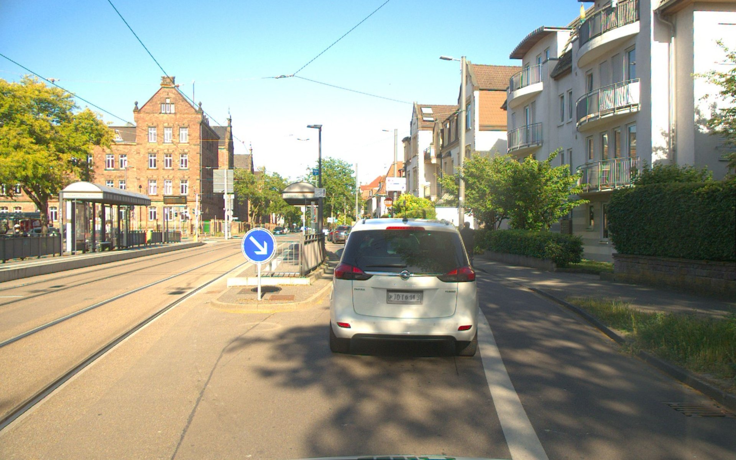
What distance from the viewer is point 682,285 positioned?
13.5 metres

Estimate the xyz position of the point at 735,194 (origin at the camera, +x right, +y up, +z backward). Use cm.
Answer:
(687, 58, -1176)

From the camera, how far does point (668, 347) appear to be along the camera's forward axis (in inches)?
294

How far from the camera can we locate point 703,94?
20885 mm

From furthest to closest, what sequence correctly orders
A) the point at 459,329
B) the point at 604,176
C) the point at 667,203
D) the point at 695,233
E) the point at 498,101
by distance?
the point at 498,101
the point at 604,176
the point at 667,203
the point at 695,233
the point at 459,329

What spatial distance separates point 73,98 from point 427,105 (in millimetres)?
34284

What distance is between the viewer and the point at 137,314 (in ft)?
35.8

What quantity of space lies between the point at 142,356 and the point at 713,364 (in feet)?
21.3

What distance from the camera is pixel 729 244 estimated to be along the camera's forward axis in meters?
11.9

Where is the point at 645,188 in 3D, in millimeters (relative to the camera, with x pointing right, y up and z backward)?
(6491, 859, -14794)

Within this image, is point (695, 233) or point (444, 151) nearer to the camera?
point (695, 233)

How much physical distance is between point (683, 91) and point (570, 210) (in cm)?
977

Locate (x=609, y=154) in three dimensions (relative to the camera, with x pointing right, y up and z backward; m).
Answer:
(9.63, 2.80, -25.34)

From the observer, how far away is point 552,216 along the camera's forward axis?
104 feet

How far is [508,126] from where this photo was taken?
38157 millimetres

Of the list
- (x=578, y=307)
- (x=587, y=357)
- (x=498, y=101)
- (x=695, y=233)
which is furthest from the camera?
(x=498, y=101)

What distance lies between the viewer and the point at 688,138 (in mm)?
21239

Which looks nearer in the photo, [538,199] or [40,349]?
[40,349]

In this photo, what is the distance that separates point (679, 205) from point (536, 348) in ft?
23.2

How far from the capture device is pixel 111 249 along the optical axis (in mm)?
31982

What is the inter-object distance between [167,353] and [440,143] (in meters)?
55.0

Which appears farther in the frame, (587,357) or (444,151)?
(444,151)

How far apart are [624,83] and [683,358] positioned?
19306 millimetres
